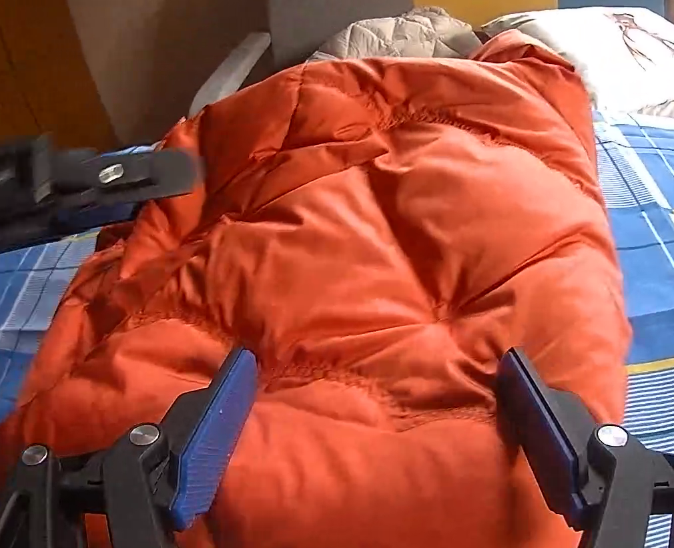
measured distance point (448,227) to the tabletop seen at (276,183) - No tabletop in this image.
